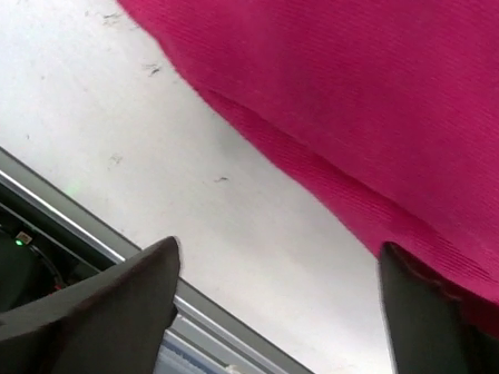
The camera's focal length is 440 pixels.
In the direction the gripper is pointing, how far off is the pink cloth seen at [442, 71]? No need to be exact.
0.02m ahead.

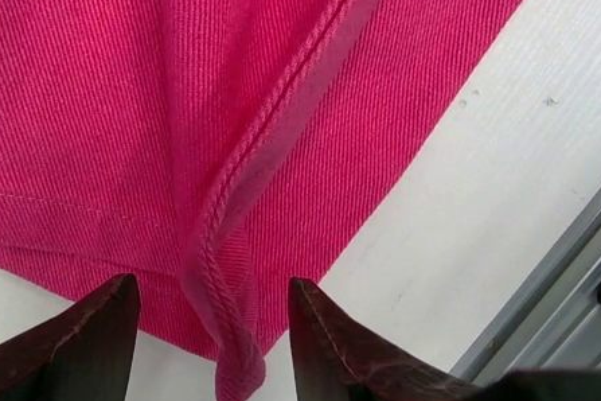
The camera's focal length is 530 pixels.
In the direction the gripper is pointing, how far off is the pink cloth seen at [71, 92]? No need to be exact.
0.05m ahead.

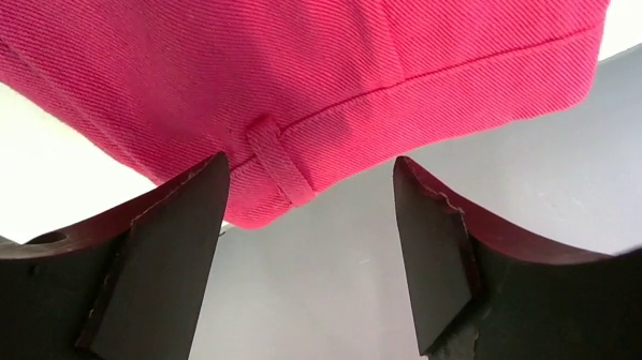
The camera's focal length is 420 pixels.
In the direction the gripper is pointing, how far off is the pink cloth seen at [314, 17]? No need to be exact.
0.03m ahead.

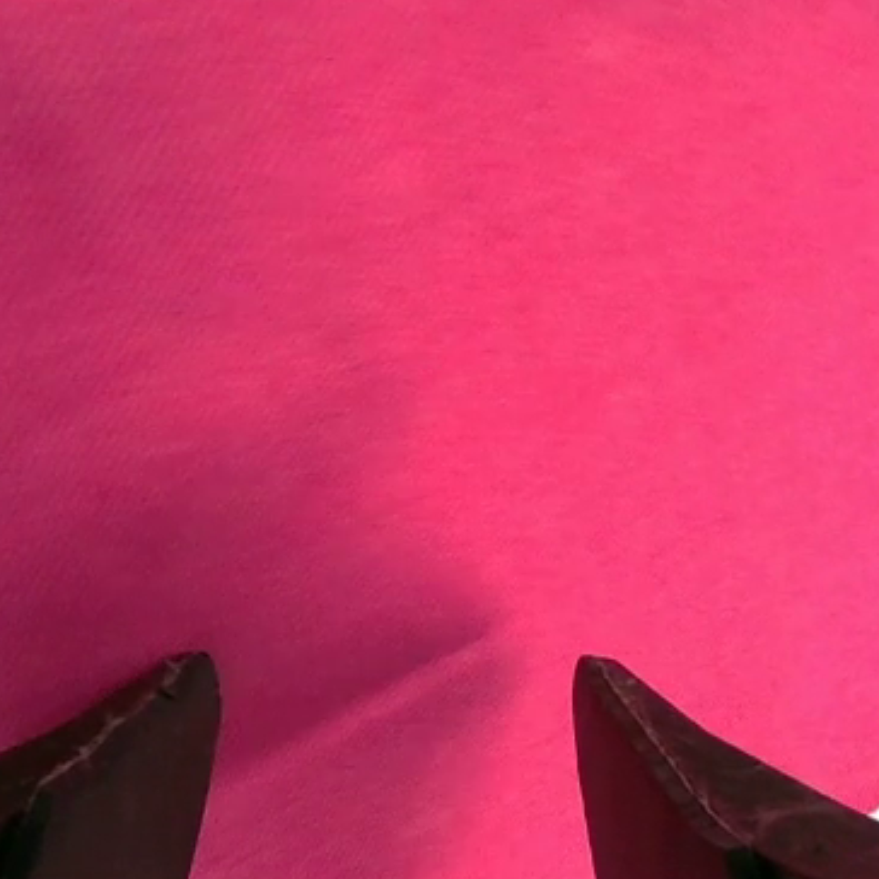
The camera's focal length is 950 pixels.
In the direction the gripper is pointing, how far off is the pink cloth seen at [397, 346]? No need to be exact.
0.03m ahead.

